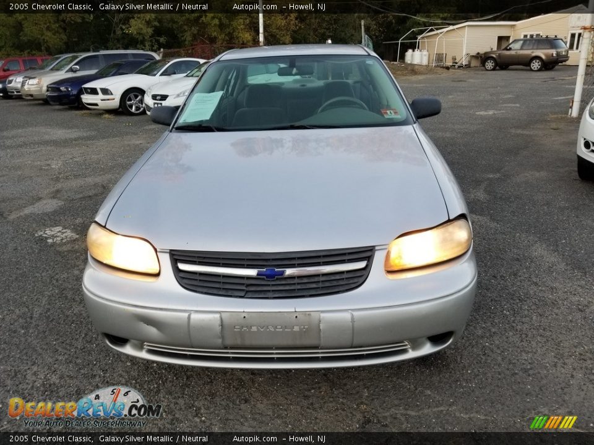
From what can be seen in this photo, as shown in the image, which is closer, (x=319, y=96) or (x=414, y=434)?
(x=414, y=434)

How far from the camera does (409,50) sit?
32.3 meters

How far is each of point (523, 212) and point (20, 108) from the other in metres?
15.1

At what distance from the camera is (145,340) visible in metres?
1.96

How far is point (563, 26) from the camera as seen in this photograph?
30.9m

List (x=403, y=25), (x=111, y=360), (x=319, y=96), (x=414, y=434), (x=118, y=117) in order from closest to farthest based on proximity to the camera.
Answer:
1. (x=414, y=434)
2. (x=111, y=360)
3. (x=319, y=96)
4. (x=118, y=117)
5. (x=403, y=25)

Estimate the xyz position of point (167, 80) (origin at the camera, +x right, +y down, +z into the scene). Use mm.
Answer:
(-3074, -3367, 11031)

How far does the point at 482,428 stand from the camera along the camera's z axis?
1.99 metres

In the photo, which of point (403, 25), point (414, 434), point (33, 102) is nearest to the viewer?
point (414, 434)

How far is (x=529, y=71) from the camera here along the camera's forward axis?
24797 millimetres

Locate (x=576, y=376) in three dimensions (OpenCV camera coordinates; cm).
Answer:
(136, 75, 226)

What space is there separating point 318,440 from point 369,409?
0.29 metres

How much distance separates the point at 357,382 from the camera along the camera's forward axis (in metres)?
2.28

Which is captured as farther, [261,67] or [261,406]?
[261,67]

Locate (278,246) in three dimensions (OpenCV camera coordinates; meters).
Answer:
(-0.08, 0.10, 1.86)

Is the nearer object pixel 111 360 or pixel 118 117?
pixel 111 360

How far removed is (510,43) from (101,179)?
26.6m

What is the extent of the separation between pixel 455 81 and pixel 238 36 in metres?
16.7

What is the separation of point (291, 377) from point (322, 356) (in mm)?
463

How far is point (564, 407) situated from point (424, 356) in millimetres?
701

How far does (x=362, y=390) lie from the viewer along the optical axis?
223 centimetres

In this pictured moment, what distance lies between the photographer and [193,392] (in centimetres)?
223

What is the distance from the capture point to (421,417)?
80.8 inches
